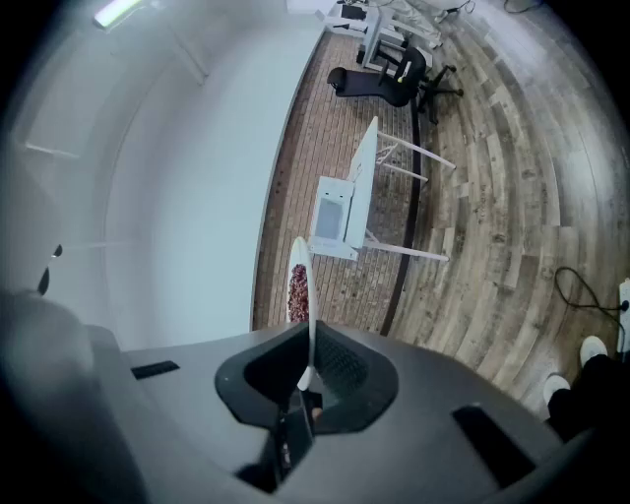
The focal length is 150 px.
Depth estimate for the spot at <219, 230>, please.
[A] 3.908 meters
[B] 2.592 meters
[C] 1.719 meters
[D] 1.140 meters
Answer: D
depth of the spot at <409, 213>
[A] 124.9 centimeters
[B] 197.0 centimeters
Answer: A
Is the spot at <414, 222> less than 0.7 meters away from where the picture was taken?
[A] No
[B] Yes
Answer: A
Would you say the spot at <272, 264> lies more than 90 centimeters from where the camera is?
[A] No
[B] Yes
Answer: B
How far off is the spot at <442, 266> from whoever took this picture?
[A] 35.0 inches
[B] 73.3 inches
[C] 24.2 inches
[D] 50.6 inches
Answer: A
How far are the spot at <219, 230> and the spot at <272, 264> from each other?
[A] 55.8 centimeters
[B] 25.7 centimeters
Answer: A
